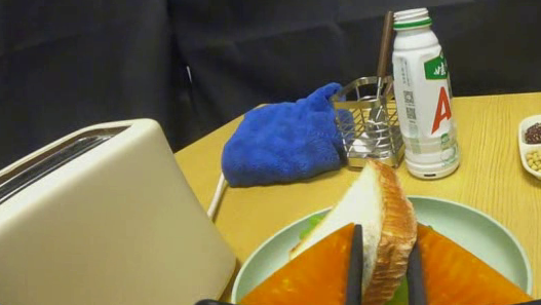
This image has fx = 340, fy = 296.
If you measured from the camera, would the spot at [253, 191] or the pale green plate at [487, 233] be closer? Tell me briefly. The closer one is the pale green plate at [487, 233].
Which sits closer to the camera, the metal rack at [365, 122] or the white bottle at [427, 94], in this frame? Tell me briefly. The nearer one is the white bottle.
Is the blue mitt at [282, 139] located more distant from the camera compared to the spot at [307, 40]? (yes/no) no
Which lies at a shorter distance from the camera: the spot at [142, 3] or the spot at [294, 182]? Tell me briefly. The spot at [294, 182] is closer to the camera.
